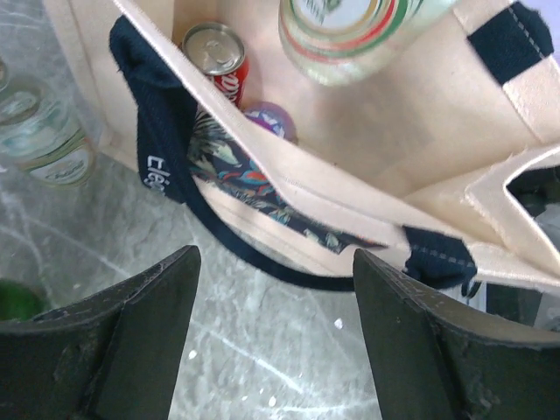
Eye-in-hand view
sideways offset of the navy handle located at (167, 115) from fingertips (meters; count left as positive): +0.065
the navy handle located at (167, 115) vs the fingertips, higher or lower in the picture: higher
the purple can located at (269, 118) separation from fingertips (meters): 0.233
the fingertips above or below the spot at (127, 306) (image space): above
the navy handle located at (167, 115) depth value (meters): 0.192
